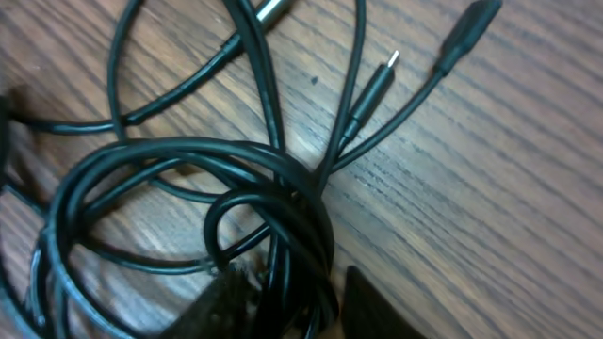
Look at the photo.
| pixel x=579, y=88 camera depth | 0.119 metres |
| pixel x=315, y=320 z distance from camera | 0.103 metres |
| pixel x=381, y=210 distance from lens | 0.118 metres |
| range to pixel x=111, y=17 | 0.129 metres |
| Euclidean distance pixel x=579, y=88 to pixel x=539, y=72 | 0.016 metres |
